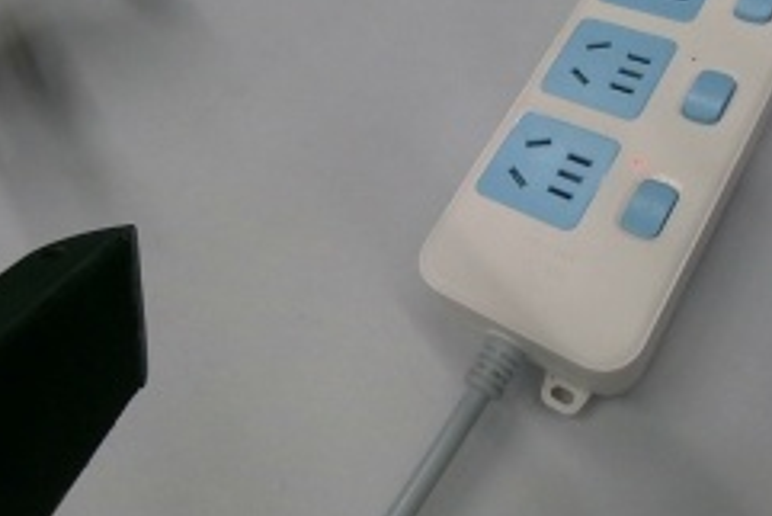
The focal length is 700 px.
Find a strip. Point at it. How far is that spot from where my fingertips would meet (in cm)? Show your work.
Where the fingertips would meet: at (460, 235), depth ≈ 11.2 cm
Strip: at (635, 139), depth ≈ 21.0 cm
Ahead = object depth − fingertip depth = 21.0 − 11.2 = 9.8 cm
Right of the fingertips ≈ 6.1 cm
Down from the fingertips ≈ -2.3 cm
Distance = √(ahead² + right² + down²) = √(9.8² + 6.1² + (-2.3)²) = 11.8 cm
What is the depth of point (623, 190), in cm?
20.3
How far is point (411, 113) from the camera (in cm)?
27.6
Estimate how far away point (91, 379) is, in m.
0.08
